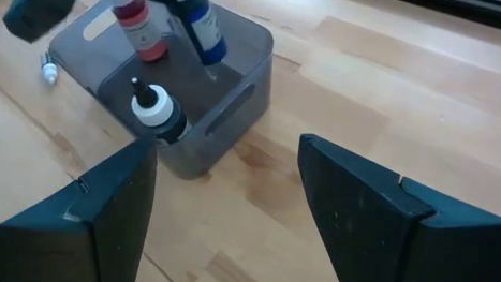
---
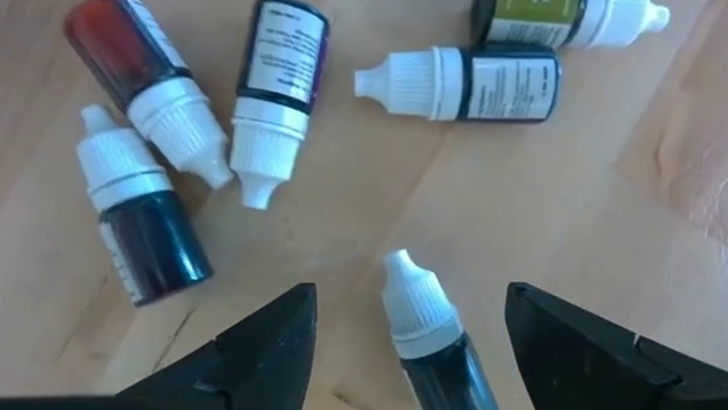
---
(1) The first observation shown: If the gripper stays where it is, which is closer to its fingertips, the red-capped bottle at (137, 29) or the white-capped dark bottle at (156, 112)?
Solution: white-capped dark bottle
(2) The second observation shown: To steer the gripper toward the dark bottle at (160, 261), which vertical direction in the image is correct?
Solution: up
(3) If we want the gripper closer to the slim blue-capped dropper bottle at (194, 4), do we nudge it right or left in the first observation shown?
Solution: left
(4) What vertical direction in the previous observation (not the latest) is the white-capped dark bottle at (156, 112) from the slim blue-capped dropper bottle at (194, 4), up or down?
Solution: down
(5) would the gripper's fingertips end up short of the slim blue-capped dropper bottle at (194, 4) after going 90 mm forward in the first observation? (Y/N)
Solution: Y
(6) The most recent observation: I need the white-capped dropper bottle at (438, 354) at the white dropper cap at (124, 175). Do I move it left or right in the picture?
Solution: left
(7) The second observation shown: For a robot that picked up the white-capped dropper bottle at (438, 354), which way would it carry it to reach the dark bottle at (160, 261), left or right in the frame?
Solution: left
